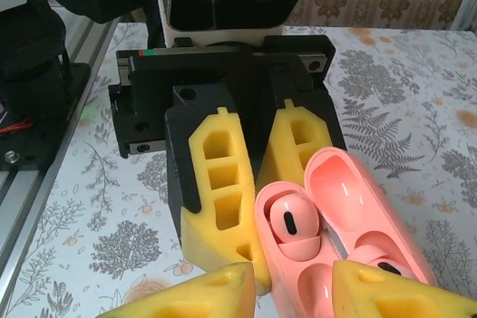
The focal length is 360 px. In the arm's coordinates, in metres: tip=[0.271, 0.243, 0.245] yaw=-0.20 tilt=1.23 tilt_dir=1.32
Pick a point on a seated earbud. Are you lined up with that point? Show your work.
Seated earbud: pixel (292, 219)
Going straight down, the gripper lands at: (290, 292)
Gap right in the picture: about -0.001 m
Gap up in the picture: about 0.019 m
Picture right, in the arm's axes = (cos(yaw), sin(yaw)) = (cos(-0.20), sin(-0.20)) = (0.980, -0.199)
Picture up, in the arm's axes = (-sin(yaw), cos(yaw)) = (0.199, 0.980)
Move = gap right * picture right + gap up * picture up = -0.001 * (0.980, -0.199) + 0.019 * (0.199, 0.980) = (0.003, 0.019) m
Target = tip + move = (0.271, 0.243) + (0.003, 0.019) = (0.274, 0.262) m
Length of the move = sqrt(0.003^2 + 0.019^2) = 0.019 m
Lined up (within 0.02 m)? 0.019 < 0.02, so yes
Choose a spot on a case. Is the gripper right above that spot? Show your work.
Case: pixel (346, 189)
Going straight down, the gripper lands at: (290, 292)
Gap right in the picture: about 0.017 m
Gap up in the picture: about 0.029 m
Picture right, in the arm's axes = (cos(yaw), sin(yaw)) = (cos(-0.20), sin(-0.20)) = (0.980, -0.199)
Picture up, in the arm's axes = (-sin(yaw), cos(yaw)) = (0.199, 0.980)
Move = gap right * picture right + gap up * picture up = 0.017 * (0.980, -0.199) + 0.029 * (0.199, 0.980) = (0.022, 0.025) m
Target = tip + move = (0.271, 0.243) + (0.022, 0.025) = (0.293, 0.268) m
Length of the move = sqrt(0.022^2 + 0.025^2) = 0.033 m
Lined up (within 0.02 m)? 0.033 >= 0.02, so no
